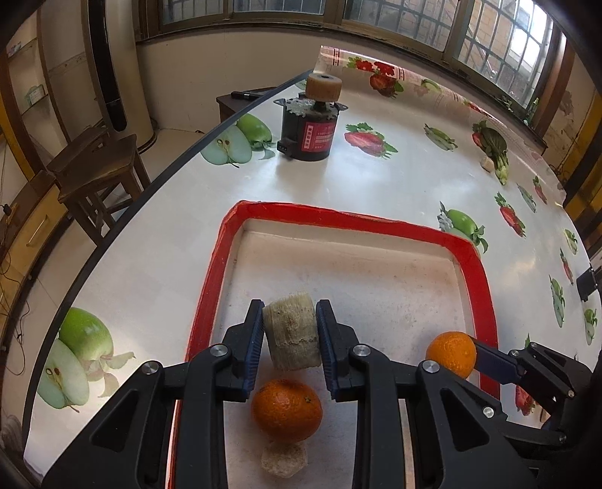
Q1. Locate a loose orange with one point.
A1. (286, 409)

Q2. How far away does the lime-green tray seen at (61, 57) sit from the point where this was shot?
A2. not in this picture

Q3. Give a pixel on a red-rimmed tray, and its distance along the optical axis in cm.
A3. (350, 220), 16.0 centimeters

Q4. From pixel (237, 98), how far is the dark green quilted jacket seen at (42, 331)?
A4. not in the image

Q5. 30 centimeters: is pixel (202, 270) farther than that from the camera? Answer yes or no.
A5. no

